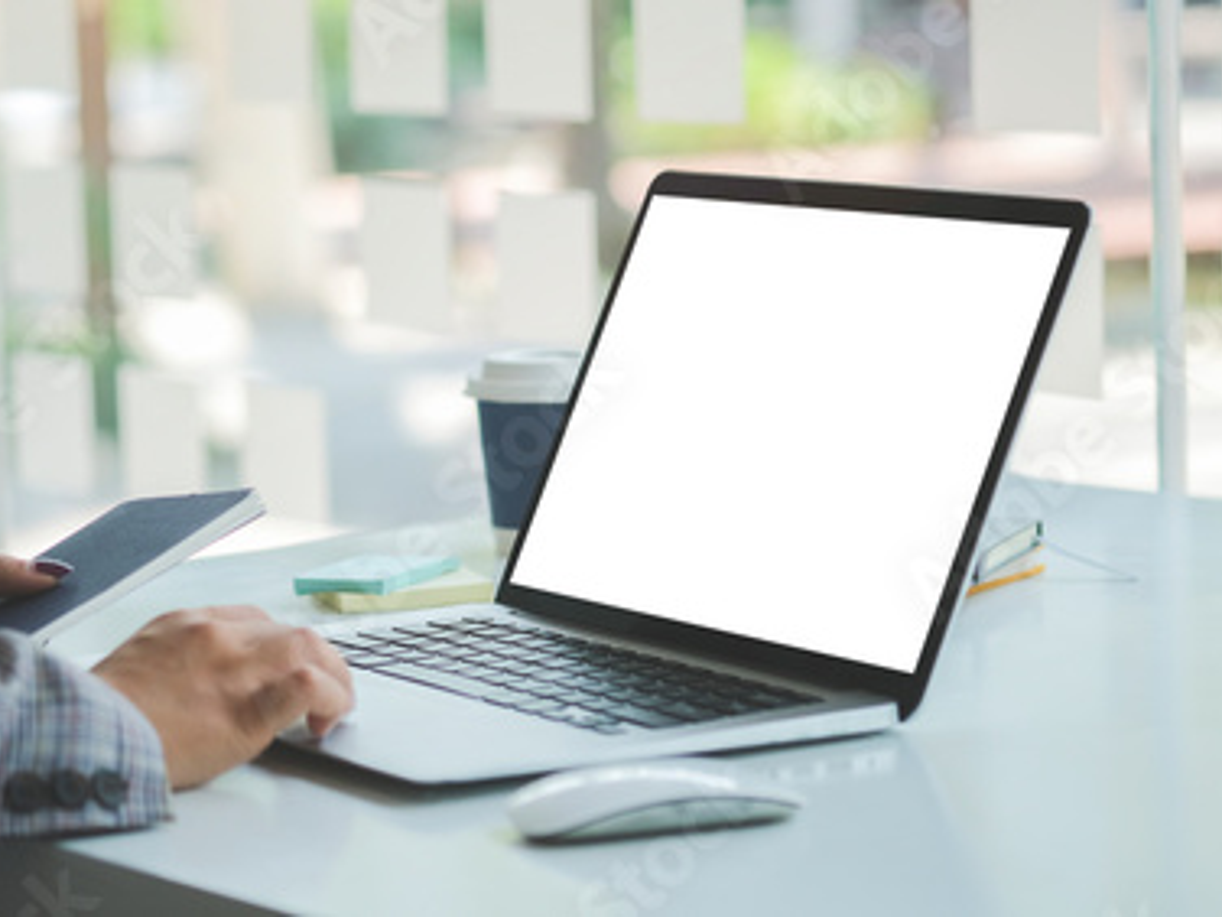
<question>the depth at the sticky note located at x=414, y=593?</question>
<answer>1.70 m</answer>
<question>Can you measure the laptop located at x=739, y=486 to the paper coffee cup located at x=518, y=427?</question>
<answer>0.29 m</answer>
<question>Judging by depth only, is the surface at x=736, y=479 nearer to the viewer than the paper coffee cup? Return a boolean.</question>
<answer>True</answer>
<question>the white mouse located at x=645, y=801 or the green sticky note located at x=375, y=573 nearer to camera</question>
<answer>The white mouse</answer>
<question>So is the laptop further from the camera than 3 m, would you say? Return a boolean.</question>
<answer>False</answer>
<question>Between the green sticky note located at x=375, y=573 and the surface at x=648, y=625, how far is it?</question>
<answer>0.18 m</answer>
<question>I'd like to know the distance between the sticky note located at x=414, y=593 and the white mouse located at x=645, y=801.</question>
<answer>0.40 m</answer>
<question>Find the distance between the laptop keyboard and the camera.</question>
<answer>1.52 m</answer>
